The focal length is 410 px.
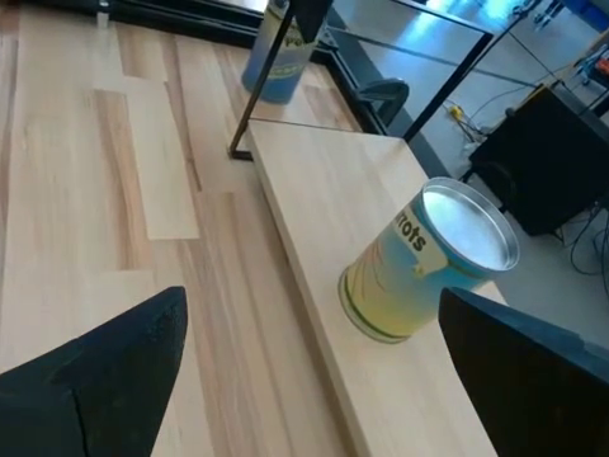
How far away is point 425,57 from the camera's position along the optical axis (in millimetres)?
3211

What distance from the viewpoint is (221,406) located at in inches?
10.24

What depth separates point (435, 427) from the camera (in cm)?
26.9

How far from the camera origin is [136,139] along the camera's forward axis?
14.46 inches

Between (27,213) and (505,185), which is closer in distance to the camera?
(27,213)

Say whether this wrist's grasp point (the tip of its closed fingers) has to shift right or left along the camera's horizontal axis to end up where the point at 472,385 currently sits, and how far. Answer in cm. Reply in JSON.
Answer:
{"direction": "right", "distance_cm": 3.4}

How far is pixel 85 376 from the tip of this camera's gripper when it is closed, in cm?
6.2

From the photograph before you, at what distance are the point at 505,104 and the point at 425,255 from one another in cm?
358.8

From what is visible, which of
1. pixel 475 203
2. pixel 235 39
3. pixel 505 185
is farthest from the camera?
pixel 505 185

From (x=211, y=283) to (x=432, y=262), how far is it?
164 mm

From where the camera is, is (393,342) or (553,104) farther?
(553,104)

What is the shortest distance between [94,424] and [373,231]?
31.6 cm

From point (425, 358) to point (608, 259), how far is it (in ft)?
9.372

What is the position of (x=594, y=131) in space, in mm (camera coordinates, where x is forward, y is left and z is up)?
(2078, -1408, 473)

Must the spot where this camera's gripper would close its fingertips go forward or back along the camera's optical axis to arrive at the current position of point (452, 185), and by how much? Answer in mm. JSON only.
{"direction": "forward", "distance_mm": 157}

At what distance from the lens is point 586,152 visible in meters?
2.115

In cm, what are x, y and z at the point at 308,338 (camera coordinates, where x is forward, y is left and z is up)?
(32.0, -0.3, -8.5)

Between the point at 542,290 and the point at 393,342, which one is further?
the point at 542,290

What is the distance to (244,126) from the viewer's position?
1.265 ft

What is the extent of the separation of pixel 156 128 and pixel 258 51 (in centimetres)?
16.0

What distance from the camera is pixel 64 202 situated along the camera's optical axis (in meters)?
0.297

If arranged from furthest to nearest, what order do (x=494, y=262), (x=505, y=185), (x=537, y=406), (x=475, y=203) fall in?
(x=505, y=185) > (x=475, y=203) > (x=494, y=262) > (x=537, y=406)

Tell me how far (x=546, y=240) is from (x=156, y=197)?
2532mm

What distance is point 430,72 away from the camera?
3169 mm

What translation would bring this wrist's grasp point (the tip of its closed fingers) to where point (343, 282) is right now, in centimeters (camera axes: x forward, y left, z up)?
(19.0, -2.3, -2.0)

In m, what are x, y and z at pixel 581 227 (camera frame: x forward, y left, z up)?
(2.628, -1.707, 0.004)

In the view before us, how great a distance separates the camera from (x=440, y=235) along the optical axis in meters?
0.228
